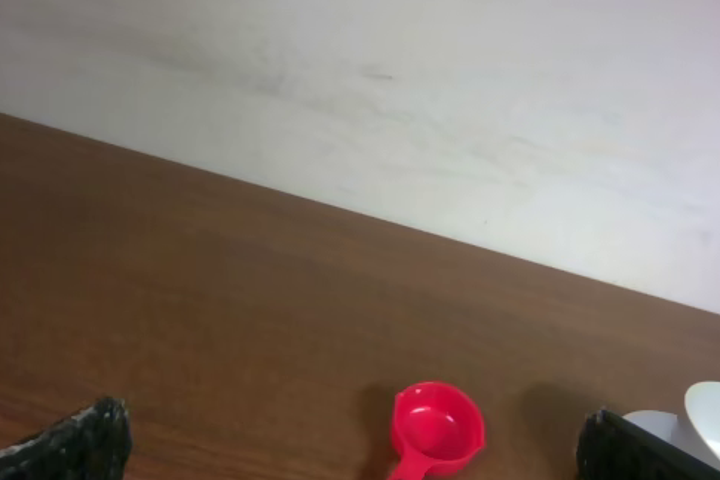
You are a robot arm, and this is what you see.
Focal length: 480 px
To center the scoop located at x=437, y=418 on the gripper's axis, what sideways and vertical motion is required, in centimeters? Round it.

5 centimeters right / 17 centimeters down

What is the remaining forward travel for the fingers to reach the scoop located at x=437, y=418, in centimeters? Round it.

17 centimeters

